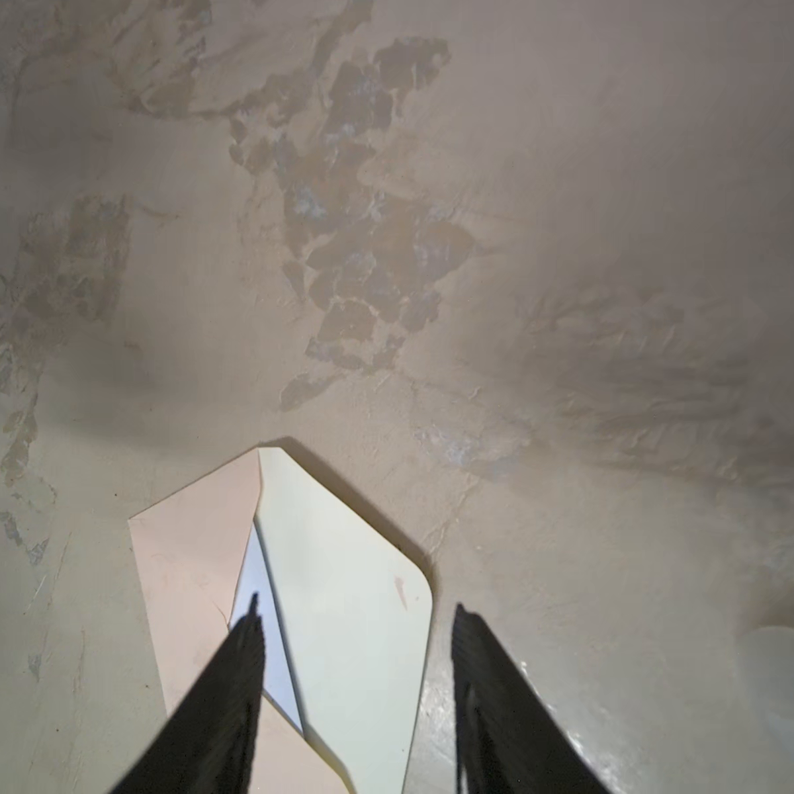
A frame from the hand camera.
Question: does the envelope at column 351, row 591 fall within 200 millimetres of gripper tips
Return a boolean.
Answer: true

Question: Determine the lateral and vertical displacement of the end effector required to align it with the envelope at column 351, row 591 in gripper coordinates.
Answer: 2 millimetres left / 78 millimetres down

